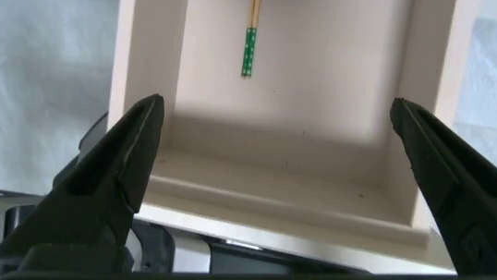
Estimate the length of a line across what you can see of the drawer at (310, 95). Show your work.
Physical size ≈ 35.7 cm
Opposite edges: (112, 75), (454, 110)
Apparent size = √((454 - 112)² + (110 - 75)²) = 344 px
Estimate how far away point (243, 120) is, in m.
0.46
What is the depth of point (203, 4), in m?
0.46
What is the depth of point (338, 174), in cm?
44.2
